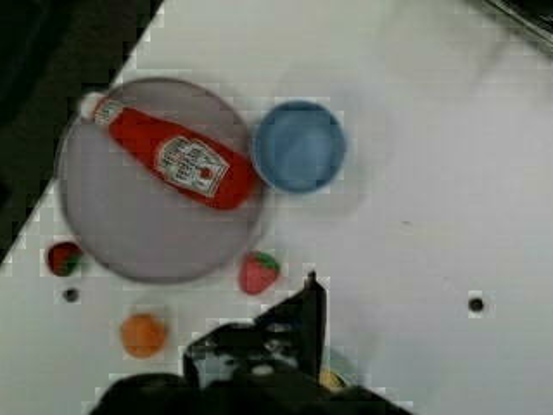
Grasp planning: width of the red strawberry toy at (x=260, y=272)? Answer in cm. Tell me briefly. Roughly 5.0 cm.
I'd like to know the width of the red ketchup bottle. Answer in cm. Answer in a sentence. I'd say 5.9 cm.
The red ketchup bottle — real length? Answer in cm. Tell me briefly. Probably 21.8 cm.
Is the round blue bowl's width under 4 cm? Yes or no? No.
